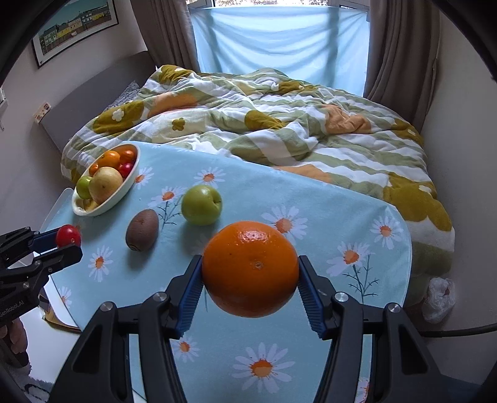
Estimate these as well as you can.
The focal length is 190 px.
The physical width of the green apple located at x=202, y=203 comes out to 53 millimetres.
From the lens, the bowl is about 281 millimetres away.
The orange located at x=249, y=262 and the bowl located at x=118, y=195 are 304 millimetres apart.
